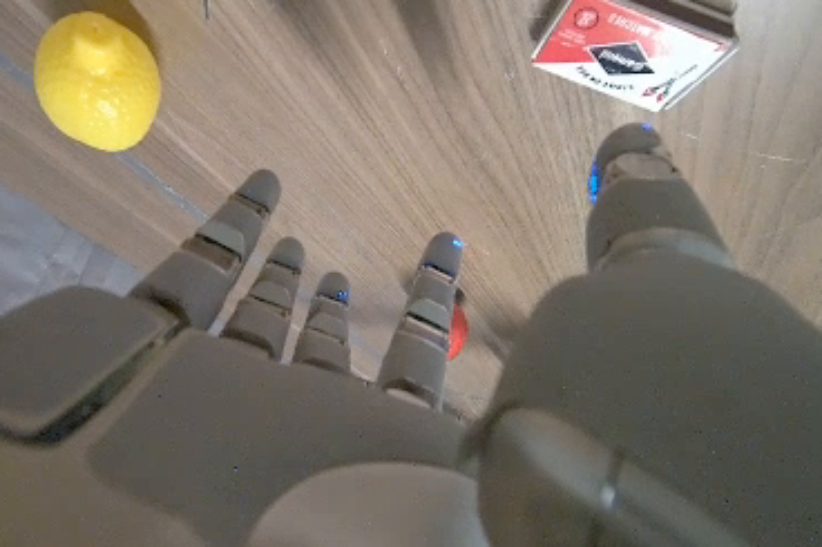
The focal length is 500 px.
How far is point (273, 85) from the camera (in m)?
0.27
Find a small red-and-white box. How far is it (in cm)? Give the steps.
Pixel: (637, 43)
Opposite edges: (560, 13), (710, 71)
Span in the image = sqrt((710 - 560)**2 + (71 - 13)**2) = 161 px
Actual span ~ 5.7 cm
Depth = focal length * actual span / span in the image = 500 * 5.7 / 161 = 17.7 cm
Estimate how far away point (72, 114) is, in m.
0.25
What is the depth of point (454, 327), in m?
0.42
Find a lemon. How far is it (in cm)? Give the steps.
Pixel: (94, 68)
Opposite edges: (70, 134), (123, 26)
Span in the image = sqrt((123 - 70)**2 + (134 - 26)**2) = 120 px
Actual span ~ 6.0 cm
Depth = focal length * actual span / span in the image = 500 * 6.0 / 120 = 25.0 cm
